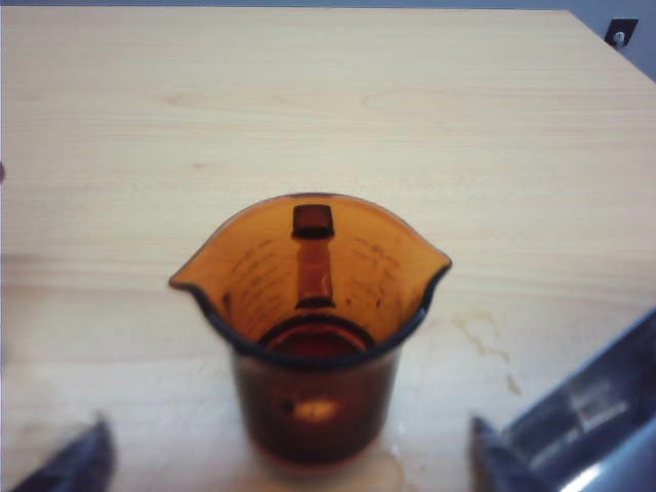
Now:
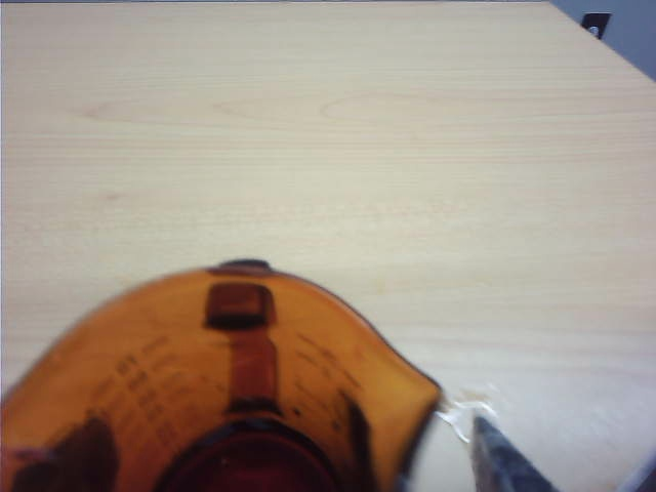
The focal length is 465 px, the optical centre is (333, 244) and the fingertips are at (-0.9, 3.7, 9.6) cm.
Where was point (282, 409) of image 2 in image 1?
[337, 302]
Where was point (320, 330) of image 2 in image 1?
[370, 232]
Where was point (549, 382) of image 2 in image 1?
[540, 307]
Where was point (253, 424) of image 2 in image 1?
[319, 317]
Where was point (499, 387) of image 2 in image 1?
[500, 309]
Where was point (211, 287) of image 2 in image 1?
[296, 207]
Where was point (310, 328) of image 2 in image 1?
[363, 232]
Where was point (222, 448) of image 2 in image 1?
[297, 332]
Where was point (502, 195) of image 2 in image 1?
[514, 173]
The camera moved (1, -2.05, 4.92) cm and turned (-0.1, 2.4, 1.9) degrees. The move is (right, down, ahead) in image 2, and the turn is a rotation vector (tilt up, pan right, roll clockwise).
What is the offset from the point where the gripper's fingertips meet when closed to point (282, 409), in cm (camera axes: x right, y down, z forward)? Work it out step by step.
In image 1: (337, 302)
Lens distortion: small
Without the rotation = (337, 302) rotated by (0.1, -2.4, -1.9) degrees = (319, 301)
Shift in y = 301 − 409 = -108 px
Pixels from centre = 301 − 244 = 57 px
Depth = (focal length × move down − pixels from centre × move ahead) / shift = (465 × (-2.05) − 57 × 4.92) / (-108) = (-953.25 − 280.44) / (-108) = -1233.69 / (-108) = 11.4 cm
Right of the camera = (x − centre x) × depth / focal length = (282 − 333) × 11.4 / 465 = -1.3 cm
Down from the camera = (y − centre y) × depth / focal length = (409 − 244) × 11.4 / 465 = 4.0 cm
From the fingertips = (right, down, depth) − fingertips = (-1.3, 4.0, 11.4) − (-0.9, 3.7, 9.6) = (-0.4, 0.3, 1.8) cm
Is that point where the fingertips would close? maybe
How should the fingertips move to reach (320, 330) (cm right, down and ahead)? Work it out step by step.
In image 1: (370, 232)
Lens distortion: small
Without the rotation = (370, 232) rotated by (0.1, -2.4, -1.9) degrees = (350, 230)
Shift in y = 230 − 330 = -100 px
Pixels from centre = 230 − 244 = -14 px
Depth = (focal length × move down − pixels from centre × move ahead) / shift = (465 × (-2.05) − (-14) × 4.92) / (-100) = (-953.25 − (-68.88)) / (-100) = -884.37 / (-100) = 8.8 cm
Right of the camera = (x − centre x) × depth / focal length = (320 − 333) × 8.8 / 465 = -0.2 cm
Down from the camera = (y − centre y) × depth / focal length = (330 − 244) × 8.8 / 465 = 1.6 cm
From the fingertips = (right, down, depth) − fingertips = (-0.2, 1.6, 8.8) − (-0.9, 3.7, 9.6) = (0.7, -2.1, -0.8) cm
Is that point where the fingertips would close? no
